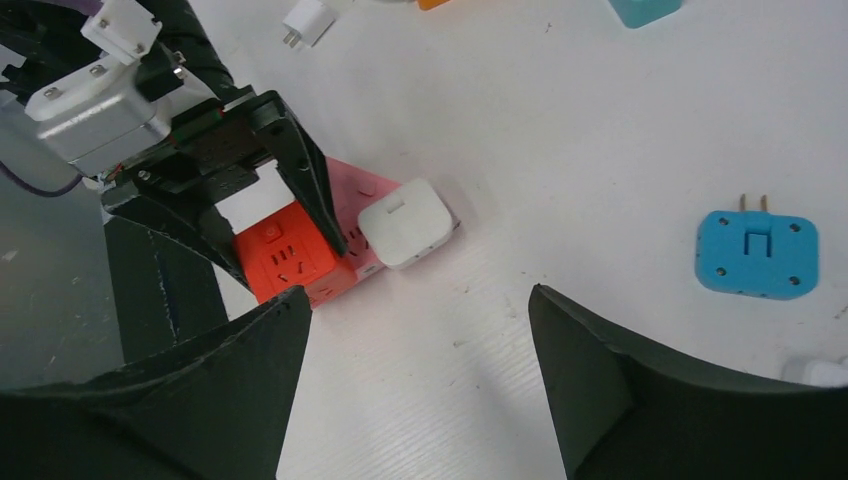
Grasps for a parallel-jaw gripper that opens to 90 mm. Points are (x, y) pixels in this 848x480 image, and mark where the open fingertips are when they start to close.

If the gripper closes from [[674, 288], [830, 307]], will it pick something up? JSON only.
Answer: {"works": false, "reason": "slips"}

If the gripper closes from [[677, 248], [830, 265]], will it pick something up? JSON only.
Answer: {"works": true}

